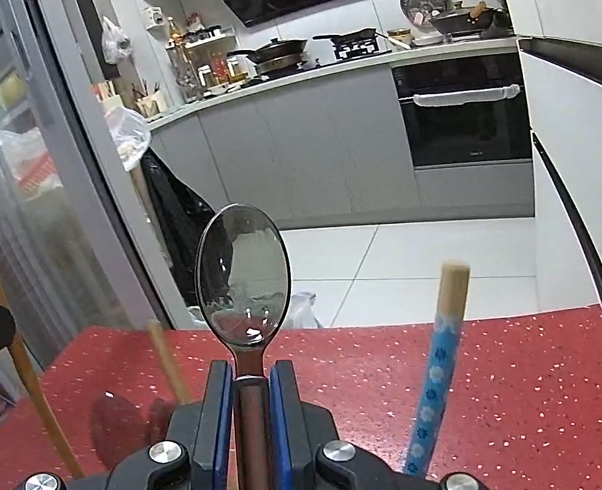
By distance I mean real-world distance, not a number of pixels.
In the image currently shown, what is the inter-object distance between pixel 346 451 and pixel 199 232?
2.896 ft

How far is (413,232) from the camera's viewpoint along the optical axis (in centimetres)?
180.9

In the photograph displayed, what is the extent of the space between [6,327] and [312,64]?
2041mm

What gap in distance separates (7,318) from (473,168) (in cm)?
178.5

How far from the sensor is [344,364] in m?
0.406

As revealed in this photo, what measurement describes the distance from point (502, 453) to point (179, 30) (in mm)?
2574

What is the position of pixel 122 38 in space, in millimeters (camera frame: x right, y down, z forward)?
(-991, -1227, 1970)

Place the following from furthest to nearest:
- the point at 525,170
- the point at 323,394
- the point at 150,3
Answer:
1. the point at 150,3
2. the point at 525,170
3. the point at 323,394

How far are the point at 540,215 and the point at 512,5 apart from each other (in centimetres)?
60.1

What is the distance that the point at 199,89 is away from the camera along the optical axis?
86.73 inches

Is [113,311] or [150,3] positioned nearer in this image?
[113,311]

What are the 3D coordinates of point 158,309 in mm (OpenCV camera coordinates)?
(-209, 94, 564)

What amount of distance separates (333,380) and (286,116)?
165.2 centimetres

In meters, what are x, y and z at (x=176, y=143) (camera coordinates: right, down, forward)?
(-0.649, -0.550, 2.041)

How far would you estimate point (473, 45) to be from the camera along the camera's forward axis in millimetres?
1374

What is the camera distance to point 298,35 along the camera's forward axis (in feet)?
6.837

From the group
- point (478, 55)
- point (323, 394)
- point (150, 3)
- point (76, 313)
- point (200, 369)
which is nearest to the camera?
point (323, 394)

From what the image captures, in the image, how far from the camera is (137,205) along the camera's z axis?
542mm

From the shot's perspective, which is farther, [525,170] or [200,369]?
[525,170]

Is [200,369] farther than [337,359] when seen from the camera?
Yes

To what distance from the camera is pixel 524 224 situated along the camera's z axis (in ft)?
5.264

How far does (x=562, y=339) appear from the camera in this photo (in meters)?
0.339

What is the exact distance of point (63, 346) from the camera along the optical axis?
2.550 ft
